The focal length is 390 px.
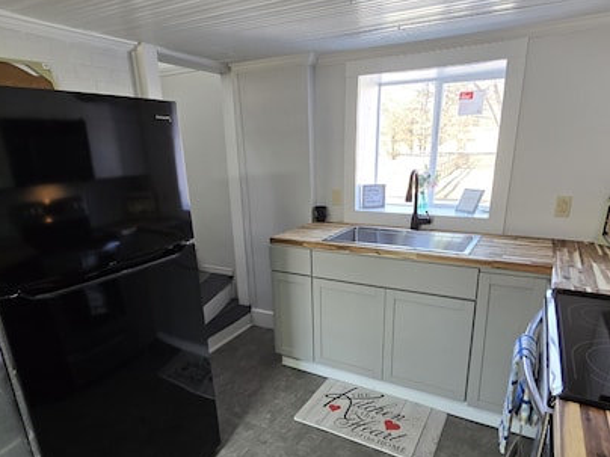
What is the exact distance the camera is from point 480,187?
2661mm

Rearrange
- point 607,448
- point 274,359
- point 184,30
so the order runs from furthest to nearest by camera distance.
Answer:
1. point 274,359
2. point 184,30
3. point 607,448

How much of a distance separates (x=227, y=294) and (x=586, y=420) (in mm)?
3174

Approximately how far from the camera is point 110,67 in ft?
7.78

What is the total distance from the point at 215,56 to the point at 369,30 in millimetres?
1152

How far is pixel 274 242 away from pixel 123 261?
125 cm

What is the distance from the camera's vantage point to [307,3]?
1845 millimetres

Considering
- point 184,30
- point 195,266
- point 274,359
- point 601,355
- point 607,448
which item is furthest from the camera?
point 274,359

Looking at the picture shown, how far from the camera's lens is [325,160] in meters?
3.05

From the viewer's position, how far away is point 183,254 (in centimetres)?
173

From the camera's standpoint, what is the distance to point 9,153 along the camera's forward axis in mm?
1196

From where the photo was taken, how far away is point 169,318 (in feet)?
5.48

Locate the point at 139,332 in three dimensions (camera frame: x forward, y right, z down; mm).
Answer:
(1536, -659, 422)

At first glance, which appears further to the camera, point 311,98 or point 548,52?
point 311,98

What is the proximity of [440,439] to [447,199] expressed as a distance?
1.58m

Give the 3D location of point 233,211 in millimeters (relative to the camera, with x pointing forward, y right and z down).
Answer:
(3398, -611, -119)

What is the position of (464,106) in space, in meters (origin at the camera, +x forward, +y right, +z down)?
(2.65, 1.03, -0.77)

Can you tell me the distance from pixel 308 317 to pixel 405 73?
5.75ft

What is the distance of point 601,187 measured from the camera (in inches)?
86.5

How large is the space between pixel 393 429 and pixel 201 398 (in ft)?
3.55

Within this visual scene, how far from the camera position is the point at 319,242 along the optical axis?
2473mm

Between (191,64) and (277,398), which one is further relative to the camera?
(191,64)

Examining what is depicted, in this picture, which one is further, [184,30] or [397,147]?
[397,147]
